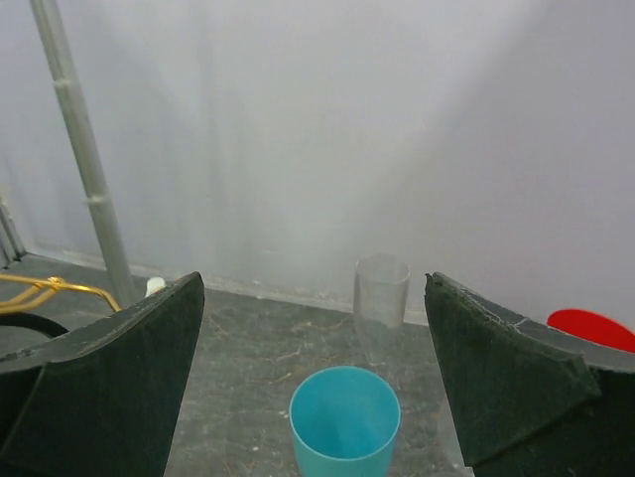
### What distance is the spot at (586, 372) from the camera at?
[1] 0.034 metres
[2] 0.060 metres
2

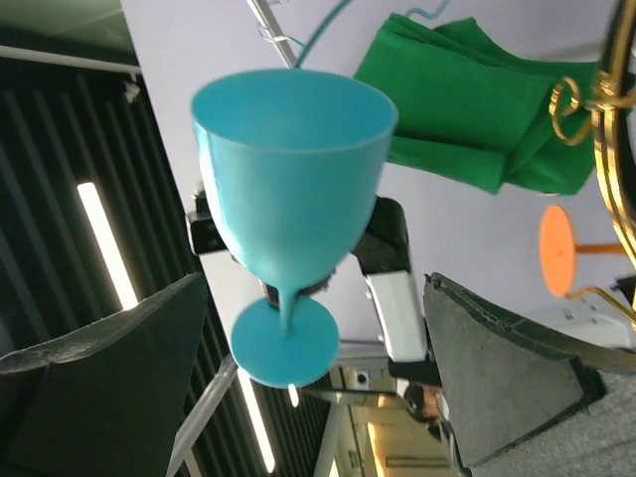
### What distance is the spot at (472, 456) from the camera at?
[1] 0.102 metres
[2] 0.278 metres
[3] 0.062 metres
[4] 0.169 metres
1

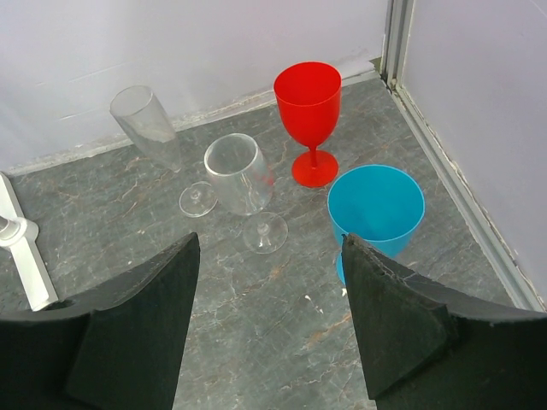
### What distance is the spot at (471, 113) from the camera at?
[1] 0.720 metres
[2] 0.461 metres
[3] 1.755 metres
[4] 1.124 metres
2

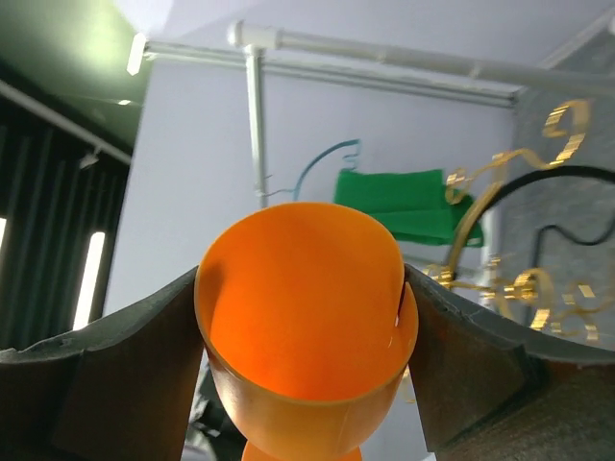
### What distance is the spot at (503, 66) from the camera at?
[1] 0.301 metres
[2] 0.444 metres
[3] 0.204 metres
2

